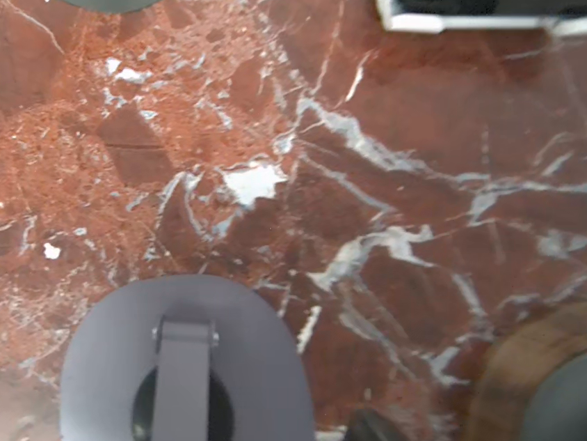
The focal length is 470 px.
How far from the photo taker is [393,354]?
0.580ft

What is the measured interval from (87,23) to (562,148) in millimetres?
179

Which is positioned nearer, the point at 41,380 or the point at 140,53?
the point at 41,380

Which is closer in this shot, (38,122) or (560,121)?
(38,122)

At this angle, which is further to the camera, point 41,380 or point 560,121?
point 560,121

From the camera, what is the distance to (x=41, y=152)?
0.534ft

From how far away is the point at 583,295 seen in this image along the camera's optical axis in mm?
191

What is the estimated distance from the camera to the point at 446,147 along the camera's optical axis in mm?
191

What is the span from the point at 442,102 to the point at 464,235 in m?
0.04

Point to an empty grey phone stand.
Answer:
(184,428)

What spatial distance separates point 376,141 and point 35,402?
0.15m

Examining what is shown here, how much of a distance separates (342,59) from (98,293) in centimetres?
12.3

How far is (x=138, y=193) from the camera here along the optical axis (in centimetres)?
16.8

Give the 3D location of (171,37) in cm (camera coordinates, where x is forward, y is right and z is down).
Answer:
(17.9, -4.8, -6.9)

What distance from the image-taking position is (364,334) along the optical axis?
0.18 meters

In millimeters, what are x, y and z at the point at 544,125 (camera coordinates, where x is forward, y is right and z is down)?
(198, 82, -33)

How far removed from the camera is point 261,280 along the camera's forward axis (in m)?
0.17

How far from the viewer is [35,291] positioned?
0.16 metres
